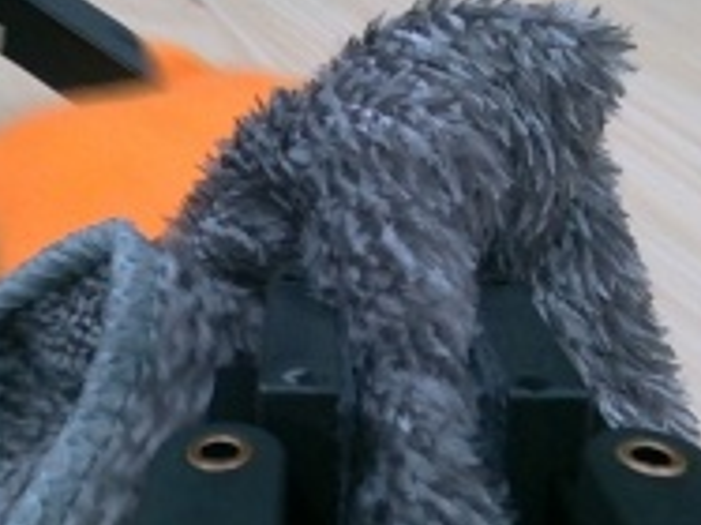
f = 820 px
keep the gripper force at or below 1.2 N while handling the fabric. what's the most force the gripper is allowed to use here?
the gripper force limit is 1.2 N.
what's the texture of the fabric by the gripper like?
it looks fluffy and shaggy, with lots of short tufts.
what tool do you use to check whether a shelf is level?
a spirit level
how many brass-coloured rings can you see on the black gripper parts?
two rings
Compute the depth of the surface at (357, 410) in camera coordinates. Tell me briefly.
Approximately 0.079 meters.
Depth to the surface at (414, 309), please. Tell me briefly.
That's 0.081 meters.
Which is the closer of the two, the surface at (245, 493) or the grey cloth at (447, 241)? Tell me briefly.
That's the surface at (245, 493).
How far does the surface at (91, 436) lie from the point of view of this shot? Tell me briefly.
It's about 0.085 meters away.
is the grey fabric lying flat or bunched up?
it's bunched up, with a raised fold between the gripper fingers.
